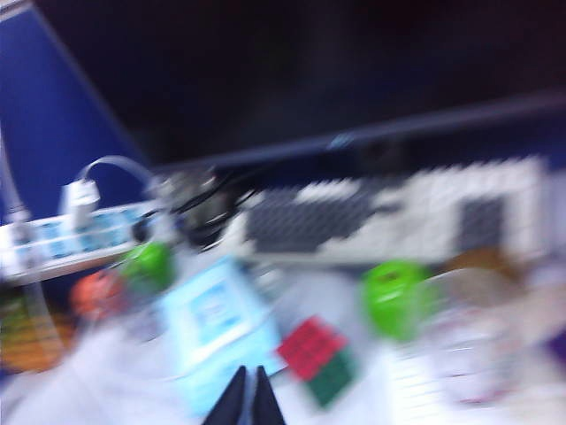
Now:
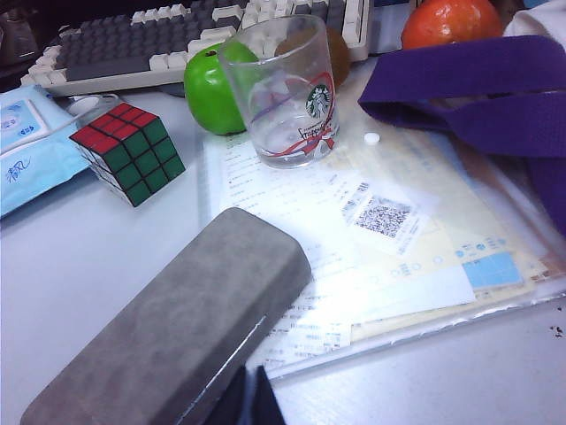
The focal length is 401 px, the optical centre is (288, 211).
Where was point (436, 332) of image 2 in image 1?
out of view
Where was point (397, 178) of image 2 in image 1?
out of view
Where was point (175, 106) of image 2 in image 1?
[348, 289]
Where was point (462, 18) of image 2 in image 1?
out of view
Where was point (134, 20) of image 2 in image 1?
[307, 194]
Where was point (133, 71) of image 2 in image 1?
[312, 250]
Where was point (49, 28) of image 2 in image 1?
[236, 189]
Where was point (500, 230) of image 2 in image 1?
out of view
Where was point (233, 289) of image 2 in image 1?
out of view
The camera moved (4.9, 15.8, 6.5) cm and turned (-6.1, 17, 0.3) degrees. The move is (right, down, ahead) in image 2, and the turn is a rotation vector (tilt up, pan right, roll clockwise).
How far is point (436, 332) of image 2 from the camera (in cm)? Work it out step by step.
In image 1: out of view, so can't triangulate
Depth by eye ≈ 21.3 cm
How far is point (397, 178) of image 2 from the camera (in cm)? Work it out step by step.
In image 1: out of view, so can't triangulate
Depth by eye ≈ 28.6 cm
